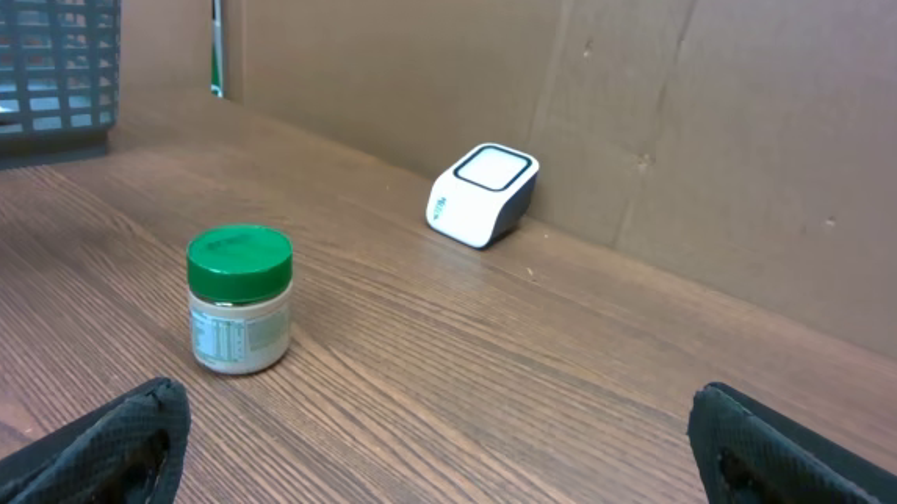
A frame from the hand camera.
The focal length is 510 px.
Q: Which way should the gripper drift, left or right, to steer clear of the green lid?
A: right
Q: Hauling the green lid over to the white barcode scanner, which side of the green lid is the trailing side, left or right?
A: left
